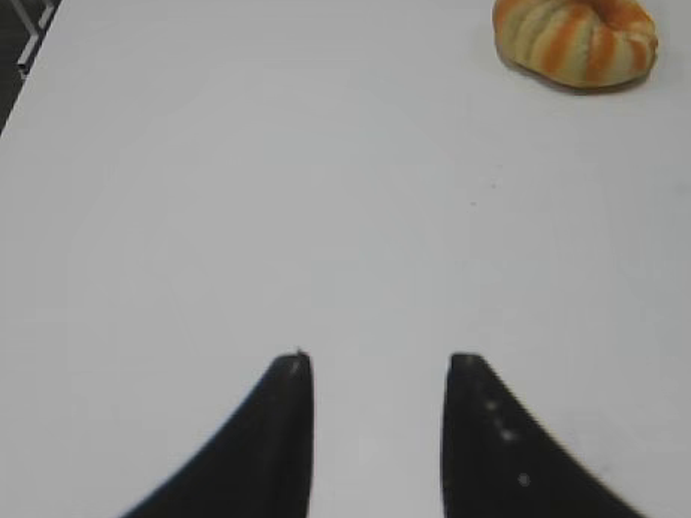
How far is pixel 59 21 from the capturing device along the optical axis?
53.4 centimetres

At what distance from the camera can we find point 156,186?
427 millimetres

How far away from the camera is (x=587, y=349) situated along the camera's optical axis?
336mm

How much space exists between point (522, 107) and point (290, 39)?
0.166 metres

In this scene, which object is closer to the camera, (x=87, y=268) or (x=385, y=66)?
(x=87, y=268)

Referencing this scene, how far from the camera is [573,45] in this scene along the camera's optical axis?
404 mm

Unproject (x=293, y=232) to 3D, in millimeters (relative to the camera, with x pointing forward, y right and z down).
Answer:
(395, -28, -14)

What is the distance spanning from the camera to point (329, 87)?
18.05 inches

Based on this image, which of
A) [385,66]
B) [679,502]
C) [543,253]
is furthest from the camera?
[385,66]

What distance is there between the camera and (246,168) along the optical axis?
426mm

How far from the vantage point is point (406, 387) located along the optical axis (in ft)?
1.108

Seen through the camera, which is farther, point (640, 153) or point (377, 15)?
point (377, 15)

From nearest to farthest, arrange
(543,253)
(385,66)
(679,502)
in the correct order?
1. (679,502)
2. (543,253)
3. (385,66)

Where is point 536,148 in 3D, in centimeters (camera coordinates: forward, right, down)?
(40.6, 10.7, -6.1)

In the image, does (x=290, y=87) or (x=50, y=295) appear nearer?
(x=50, y=295)

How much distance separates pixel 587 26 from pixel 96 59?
12.65 inches

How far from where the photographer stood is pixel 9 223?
0.425 m

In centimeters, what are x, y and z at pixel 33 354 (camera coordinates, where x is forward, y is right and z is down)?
(37.4, -15.4, 4.7)

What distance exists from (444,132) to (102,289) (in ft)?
0.682

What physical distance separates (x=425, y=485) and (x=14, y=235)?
0.265m

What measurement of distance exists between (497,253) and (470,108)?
0.349 feet

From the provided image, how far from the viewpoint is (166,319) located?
374 mm

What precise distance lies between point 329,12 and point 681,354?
1.041ft
